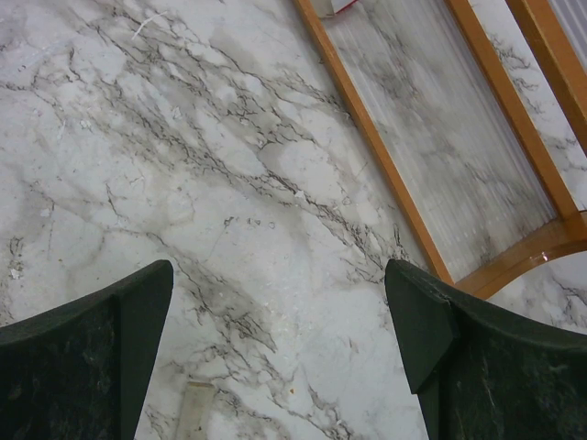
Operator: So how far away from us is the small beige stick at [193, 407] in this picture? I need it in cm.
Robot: Approximately 25.5 centimetres.
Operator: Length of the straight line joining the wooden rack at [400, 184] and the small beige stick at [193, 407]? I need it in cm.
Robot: Approximately 23.7 centimetres.
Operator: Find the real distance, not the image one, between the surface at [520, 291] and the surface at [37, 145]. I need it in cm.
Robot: Approximately 44.7 centimetres.
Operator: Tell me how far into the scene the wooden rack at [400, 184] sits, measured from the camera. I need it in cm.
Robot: Approximately 31.0 centimetres.
